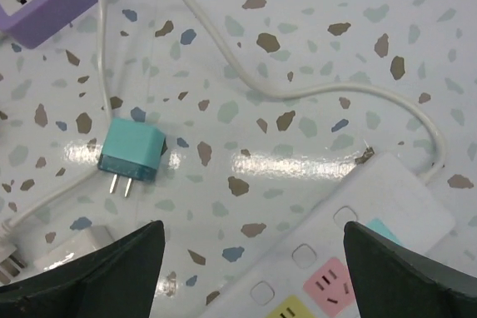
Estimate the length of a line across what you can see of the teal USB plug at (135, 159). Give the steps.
True size ≈ 4.4 cm
Endpoints: (101, 149), (157, 167)
Size in pixels = √((157 - 101)² + (167 - 149)²) = 59 px
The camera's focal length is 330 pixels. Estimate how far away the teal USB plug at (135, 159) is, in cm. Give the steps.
Depth = focal length × true size / size in pixels = 330 × 4.4 / 59 = 24.6 cm
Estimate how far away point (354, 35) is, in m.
0.279
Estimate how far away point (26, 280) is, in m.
0.081
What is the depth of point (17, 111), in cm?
29.0
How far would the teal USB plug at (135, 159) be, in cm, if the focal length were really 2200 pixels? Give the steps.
Depth = focal length × true size / size in pixels = 2200 × 4.4 / 59 = 164.1 cm
